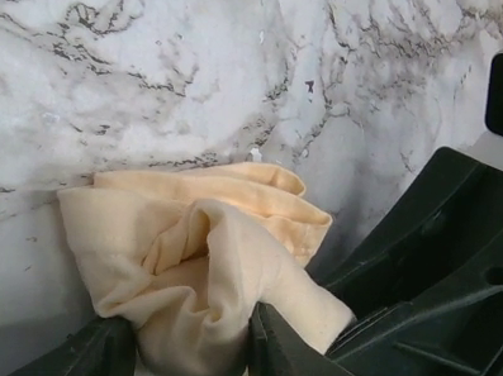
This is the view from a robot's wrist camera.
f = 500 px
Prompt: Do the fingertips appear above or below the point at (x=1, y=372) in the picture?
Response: Above.

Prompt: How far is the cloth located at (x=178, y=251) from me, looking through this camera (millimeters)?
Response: 143 millimeters.

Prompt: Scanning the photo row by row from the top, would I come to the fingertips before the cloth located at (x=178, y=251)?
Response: No.

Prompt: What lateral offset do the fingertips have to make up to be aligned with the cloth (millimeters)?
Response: Left by 3 millimeters.

